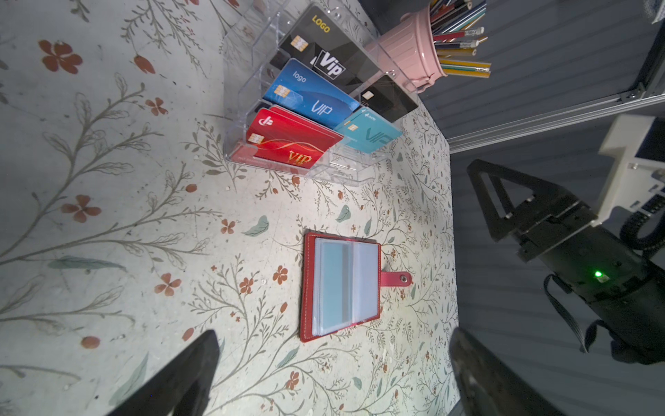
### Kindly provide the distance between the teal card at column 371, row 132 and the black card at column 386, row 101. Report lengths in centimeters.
~3.6 cm

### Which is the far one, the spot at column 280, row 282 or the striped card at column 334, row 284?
The striped card at column 334, row 284

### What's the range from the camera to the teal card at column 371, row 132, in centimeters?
~27.7 cm

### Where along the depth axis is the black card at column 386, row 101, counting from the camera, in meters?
~0.262 m

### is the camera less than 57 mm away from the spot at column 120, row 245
No

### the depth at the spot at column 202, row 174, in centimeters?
~18.1 cm

